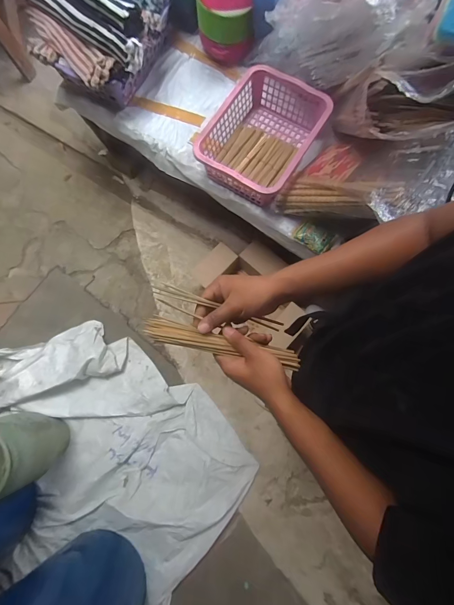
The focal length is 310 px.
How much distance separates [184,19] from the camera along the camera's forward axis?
1.107 meters

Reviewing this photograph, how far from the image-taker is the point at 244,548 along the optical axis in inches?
45.10

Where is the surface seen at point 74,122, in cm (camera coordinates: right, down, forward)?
(-77.1, -90.9, 158.3)

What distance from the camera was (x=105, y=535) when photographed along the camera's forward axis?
1209 mm

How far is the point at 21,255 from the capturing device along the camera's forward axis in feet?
4.828

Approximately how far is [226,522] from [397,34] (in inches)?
62.58

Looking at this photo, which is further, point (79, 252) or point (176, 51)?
point (79, 252)

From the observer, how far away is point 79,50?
977 millimetres

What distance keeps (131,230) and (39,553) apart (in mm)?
1353

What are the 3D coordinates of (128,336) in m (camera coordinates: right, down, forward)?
(-0.430, 0.147, 1.365)

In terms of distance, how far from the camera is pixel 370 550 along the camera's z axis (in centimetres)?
36.2

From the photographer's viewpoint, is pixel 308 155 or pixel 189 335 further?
pixel 308 155

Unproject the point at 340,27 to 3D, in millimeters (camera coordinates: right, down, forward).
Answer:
(320, -776, 883)

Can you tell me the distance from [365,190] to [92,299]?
117.4cm

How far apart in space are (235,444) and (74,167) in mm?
1513

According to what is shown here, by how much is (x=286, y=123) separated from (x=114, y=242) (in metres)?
0.895

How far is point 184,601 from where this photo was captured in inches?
43.58

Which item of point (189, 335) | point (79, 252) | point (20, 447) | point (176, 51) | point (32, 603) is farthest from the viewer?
point (79, 252)

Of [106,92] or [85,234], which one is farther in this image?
[85,234]

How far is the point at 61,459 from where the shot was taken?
1235 millimetres

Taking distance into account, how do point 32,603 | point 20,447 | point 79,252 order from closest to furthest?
1. point 32,603
2. point 20,447
3. point 79,252

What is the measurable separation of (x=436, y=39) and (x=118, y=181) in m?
1.308

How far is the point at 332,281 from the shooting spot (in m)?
0.433
